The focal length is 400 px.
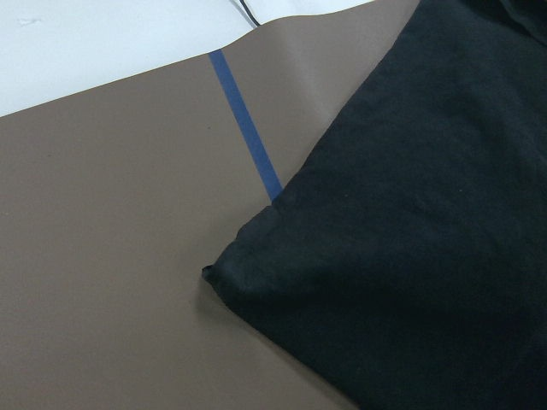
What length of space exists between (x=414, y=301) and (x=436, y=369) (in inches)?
1.51

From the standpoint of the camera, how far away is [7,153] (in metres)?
0.264

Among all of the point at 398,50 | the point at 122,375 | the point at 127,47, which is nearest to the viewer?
the point at 122,375

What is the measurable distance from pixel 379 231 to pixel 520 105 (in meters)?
0.141

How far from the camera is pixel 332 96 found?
0.283 m

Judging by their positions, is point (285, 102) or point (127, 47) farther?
point (127, 47)

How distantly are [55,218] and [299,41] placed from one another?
0.689ft

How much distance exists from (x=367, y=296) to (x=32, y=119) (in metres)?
0.250

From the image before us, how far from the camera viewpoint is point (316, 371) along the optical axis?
0.222m

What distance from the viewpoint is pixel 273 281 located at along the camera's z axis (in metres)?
0.226

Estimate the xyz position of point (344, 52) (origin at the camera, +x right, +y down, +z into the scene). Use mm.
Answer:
(53, -115, 295)

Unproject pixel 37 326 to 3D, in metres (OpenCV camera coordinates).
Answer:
(-0.137, 0.069, 0.230)

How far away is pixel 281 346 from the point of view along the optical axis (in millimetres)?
227

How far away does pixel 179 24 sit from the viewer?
0.344 metres

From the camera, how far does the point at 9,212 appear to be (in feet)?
0.825

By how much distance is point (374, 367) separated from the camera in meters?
0.220

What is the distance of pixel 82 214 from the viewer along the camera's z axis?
25.2 centimetres

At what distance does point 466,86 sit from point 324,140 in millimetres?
113

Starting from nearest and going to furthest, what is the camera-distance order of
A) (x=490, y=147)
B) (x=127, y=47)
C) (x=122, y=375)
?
(x=122, y=375)
(x=490, y=147)
(x=127, y=47)

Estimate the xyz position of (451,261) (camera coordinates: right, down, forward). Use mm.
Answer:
(105, 32, 234)

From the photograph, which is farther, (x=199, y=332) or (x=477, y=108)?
(x=477, y=108)

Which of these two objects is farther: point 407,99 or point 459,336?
point 407,99

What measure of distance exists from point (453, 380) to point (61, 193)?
261mm
